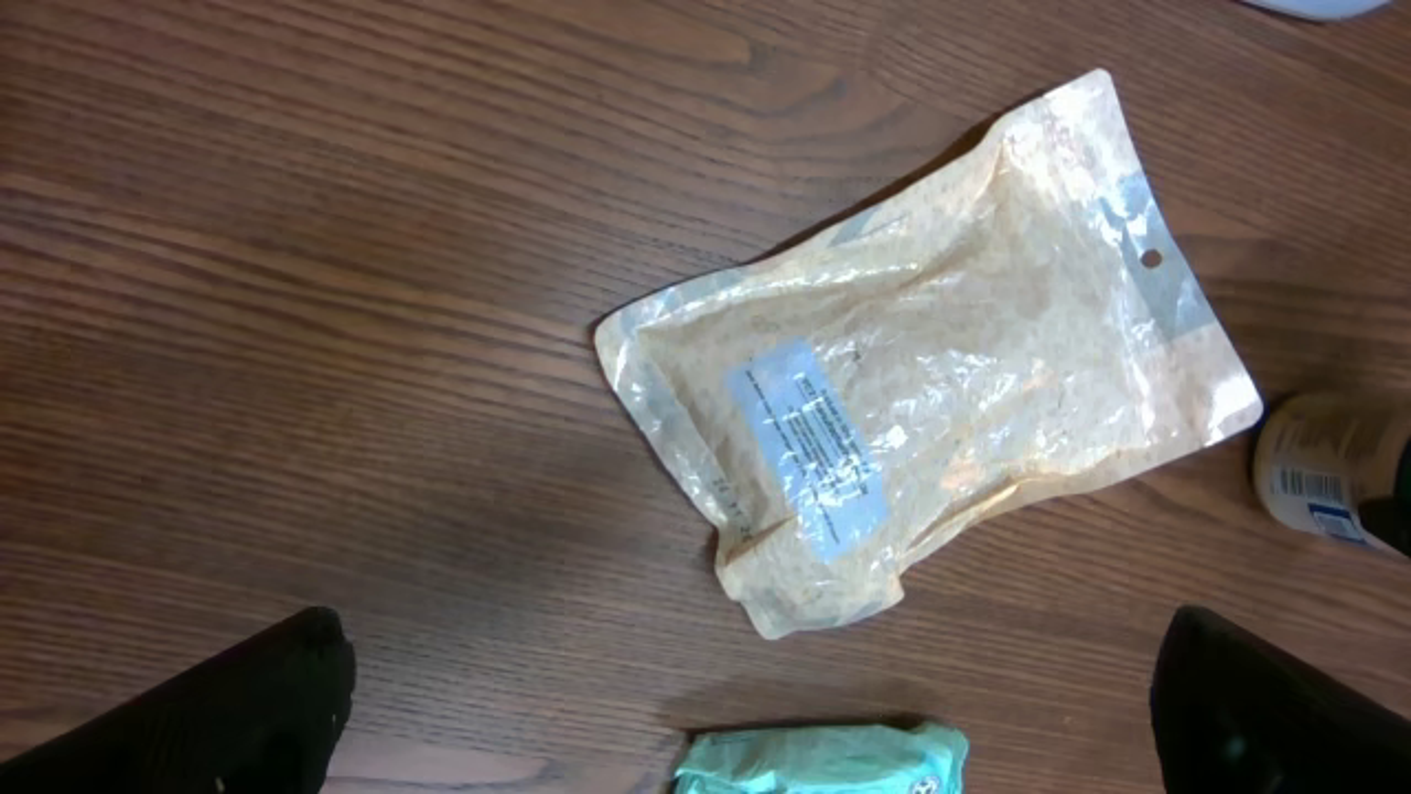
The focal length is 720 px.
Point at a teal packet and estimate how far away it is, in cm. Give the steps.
Location: (854, 759)
Edges: (684, 758), (964, 758)
Size in pixels = 964 − 684 = 280 px
True size ≈ 11.3 cm
Distance = focal length × true size ÷ size in pixels = 720 × 11.3 ÷ 280 = 29.1 cm
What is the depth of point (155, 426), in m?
0.236
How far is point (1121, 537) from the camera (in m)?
0.322
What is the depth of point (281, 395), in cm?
24.4
